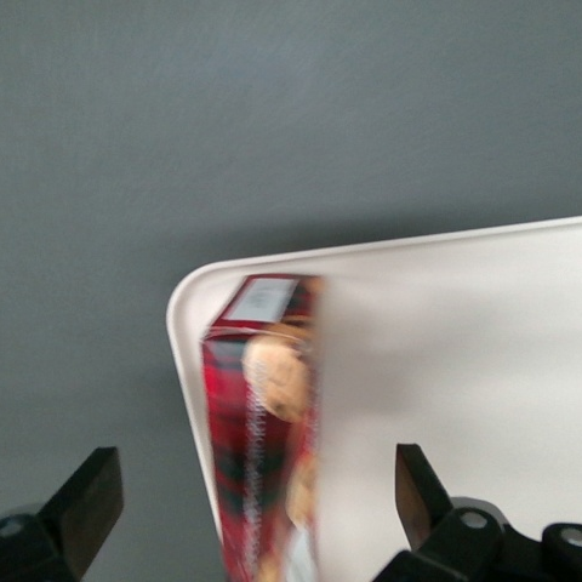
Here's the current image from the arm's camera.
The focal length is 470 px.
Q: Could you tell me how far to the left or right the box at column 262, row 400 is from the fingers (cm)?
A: 0.5 cm right
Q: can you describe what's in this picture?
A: a red tartan box with cookies pictured on it sits in the corner of a white tray on a grey surface, with dark gripper fingers at the bottom of the view.
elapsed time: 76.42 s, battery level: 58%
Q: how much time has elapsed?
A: 76.42 s have elapsed.
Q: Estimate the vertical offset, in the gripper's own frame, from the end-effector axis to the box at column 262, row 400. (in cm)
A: 3.1 cm up
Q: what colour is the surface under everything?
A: it's a plain grey surface.
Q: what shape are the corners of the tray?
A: the one corner in view is rounded.
